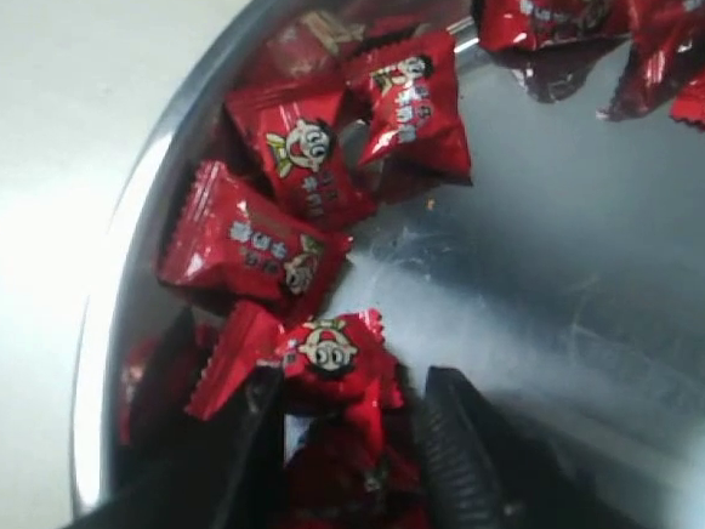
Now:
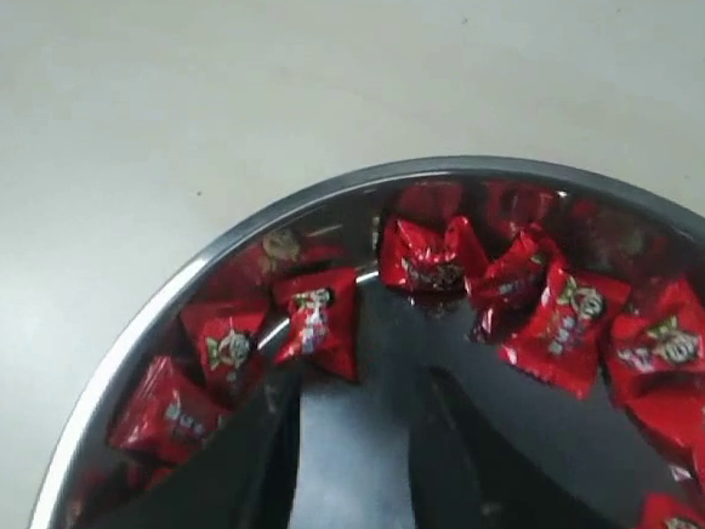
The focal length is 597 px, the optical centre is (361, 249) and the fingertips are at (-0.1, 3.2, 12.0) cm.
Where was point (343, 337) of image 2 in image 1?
[453, 115]
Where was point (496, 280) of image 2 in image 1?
out of view
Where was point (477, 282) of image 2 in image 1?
out of view
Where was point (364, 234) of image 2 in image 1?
out of view
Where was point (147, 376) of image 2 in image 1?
[197, 189]
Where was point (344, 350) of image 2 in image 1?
[456, 133]
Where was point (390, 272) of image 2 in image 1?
[498, 29]
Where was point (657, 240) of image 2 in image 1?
out of view
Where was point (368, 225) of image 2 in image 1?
out of view
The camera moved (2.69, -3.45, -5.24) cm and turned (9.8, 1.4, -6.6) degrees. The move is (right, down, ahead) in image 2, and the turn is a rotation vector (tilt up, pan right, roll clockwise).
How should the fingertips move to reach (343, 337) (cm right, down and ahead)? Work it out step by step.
Same point in image 1: (453, 115)
Lens distortion: small
With the camera's turn undone = (453, 115) rotated by (-9.8, -1.4, 6.6) degrees = (445, 230)
Parallax in y = 230 - 337 = -107 px
Pixels from centre = 230 - 249 = -19 px
Depth = (focal length · move down - pixels from centre · move ahead) / parallax = (597 · (-3.45) - (-19) · (-5.24)) / (-107) = (-2059.65 - 99.56) / (-107) = -2159.21 / (-107) = 20.2 cm
Right of the camera = (x - centre x) · depth / focal length = (343 - 361) · 20.2 / 597 = -0.6 cm
Down from the camera = (y - centre y) · depth / focal length = (337 - 249) · 20.2 / 597 = 3.0 cm
Offset = (right, down, depth) - fingertips = (-0.6, 3.0, 20.2) - (-0.1, 3.2, 12.0) = (-0.5, -0.2, 8.2) cm
Would closing now pinch that exact spot? no
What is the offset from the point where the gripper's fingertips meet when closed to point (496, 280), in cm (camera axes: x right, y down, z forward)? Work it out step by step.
Same point in image 1: out of view, so can't triangulate
Depth ≈ 19.2 cm
Right of the camera = (x - centre x) · depth / focal length = (496 - 361) · 19.2 / 597 = 4.3 cm
Down from the camera = (y - centre y) · depth / focal length = (280 - 249) · 19.2 / 597 = 1.0 cm
Offset = (right, down, depth) - fingertips = (4.3, 1.0, 19.2) - (-0.1, 3.2, 12.0) = (4.4, -2.2, 7.2) cm
Would closing now pinch that exact spot? no
